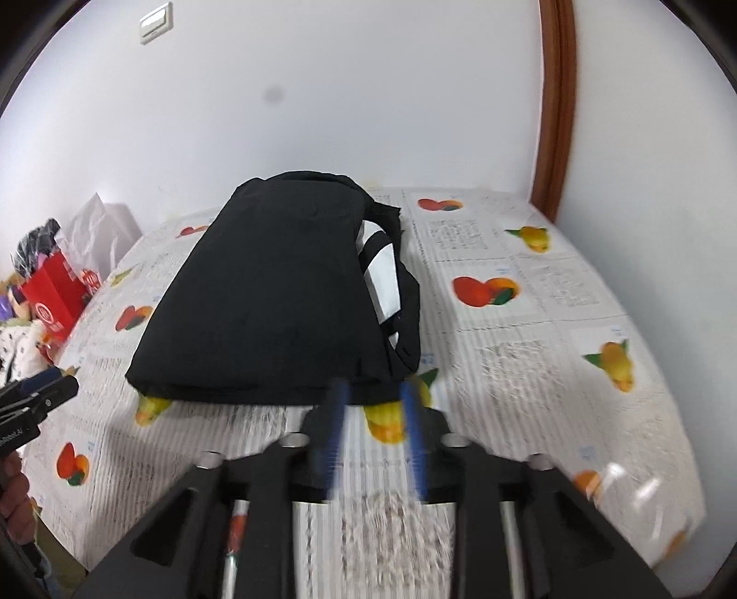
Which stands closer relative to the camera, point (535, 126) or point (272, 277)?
point (272, 277)

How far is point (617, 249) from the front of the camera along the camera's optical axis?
13.77 inches

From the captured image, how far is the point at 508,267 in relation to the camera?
1.110 feet

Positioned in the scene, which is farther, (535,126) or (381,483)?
(535,126)

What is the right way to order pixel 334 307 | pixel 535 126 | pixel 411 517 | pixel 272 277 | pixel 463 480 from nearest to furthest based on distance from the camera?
1. pixel 463 480
2. pixel 411 517
3. pixel 334 307
4. pixel 272 277
5. pixel 535 126

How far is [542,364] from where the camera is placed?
0.762ft

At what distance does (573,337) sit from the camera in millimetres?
250

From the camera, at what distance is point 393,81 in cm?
39.6

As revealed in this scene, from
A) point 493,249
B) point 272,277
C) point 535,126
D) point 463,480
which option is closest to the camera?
point 463,480

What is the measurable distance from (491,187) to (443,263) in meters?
0.342

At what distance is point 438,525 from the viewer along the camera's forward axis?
0.484ft

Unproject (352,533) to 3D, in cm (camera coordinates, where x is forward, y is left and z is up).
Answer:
(14.7, 1.5, -14.4)

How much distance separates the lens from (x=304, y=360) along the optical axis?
0.652ft

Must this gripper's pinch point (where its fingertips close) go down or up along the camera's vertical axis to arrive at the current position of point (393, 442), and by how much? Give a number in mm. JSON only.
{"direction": "down", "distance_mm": 58}

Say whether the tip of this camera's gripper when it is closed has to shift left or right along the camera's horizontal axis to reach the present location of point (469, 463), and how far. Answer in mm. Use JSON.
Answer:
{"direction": "right", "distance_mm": 24}

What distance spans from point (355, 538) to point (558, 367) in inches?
8.88

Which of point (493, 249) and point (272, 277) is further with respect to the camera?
point (493, 249)

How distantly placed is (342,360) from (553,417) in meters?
0.181

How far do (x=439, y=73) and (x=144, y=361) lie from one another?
24.54 inches

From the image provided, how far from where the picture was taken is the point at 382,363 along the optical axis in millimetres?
195

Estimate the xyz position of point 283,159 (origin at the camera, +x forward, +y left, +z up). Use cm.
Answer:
(49.3, 18.4, 31.1)

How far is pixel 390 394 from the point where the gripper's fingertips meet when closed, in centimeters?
8.9

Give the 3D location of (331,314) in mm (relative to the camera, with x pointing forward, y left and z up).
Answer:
(205, 32, 0)

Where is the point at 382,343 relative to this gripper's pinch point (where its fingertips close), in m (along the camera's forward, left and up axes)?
(0.067, -0.003, 0.016)

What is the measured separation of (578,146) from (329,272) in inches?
21.28

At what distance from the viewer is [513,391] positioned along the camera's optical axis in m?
0.217

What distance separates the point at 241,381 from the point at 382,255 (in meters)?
0.159
